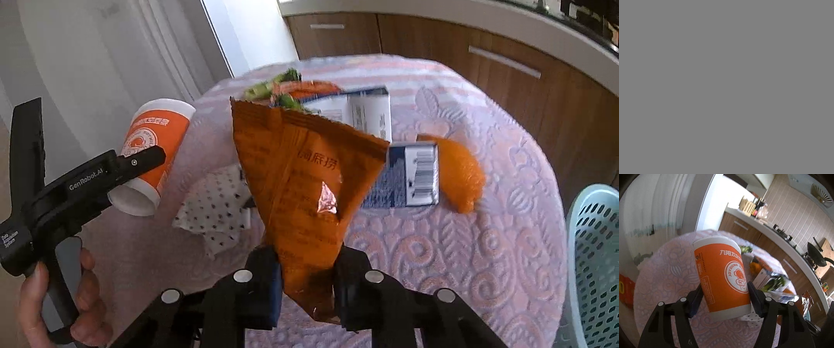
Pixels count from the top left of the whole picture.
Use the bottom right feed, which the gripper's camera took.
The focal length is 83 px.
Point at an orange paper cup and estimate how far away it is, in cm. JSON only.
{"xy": [722, 275], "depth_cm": 9.5}
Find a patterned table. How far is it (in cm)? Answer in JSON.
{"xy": [666, 261], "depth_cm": 15.8}
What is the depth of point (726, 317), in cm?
7.6
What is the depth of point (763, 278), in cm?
18.3
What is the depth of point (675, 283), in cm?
13.8
